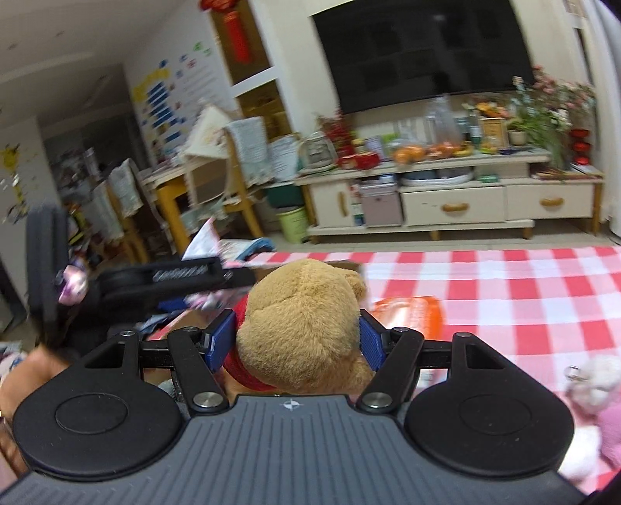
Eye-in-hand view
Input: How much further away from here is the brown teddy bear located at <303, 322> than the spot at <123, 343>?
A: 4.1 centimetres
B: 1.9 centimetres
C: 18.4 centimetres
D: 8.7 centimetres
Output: A
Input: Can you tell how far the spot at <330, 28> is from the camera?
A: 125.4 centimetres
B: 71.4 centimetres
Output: A
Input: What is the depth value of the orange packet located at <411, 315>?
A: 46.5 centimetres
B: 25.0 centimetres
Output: B
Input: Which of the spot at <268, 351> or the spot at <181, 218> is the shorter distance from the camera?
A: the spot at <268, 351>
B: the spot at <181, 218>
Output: A
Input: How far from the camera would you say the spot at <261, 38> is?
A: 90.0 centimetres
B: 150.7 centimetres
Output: B
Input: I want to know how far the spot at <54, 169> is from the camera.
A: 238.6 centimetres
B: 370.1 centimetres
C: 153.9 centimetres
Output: A
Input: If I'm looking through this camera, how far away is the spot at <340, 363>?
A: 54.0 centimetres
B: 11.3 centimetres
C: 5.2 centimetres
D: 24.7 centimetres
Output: B
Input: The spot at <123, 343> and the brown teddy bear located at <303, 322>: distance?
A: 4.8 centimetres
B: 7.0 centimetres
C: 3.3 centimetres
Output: B
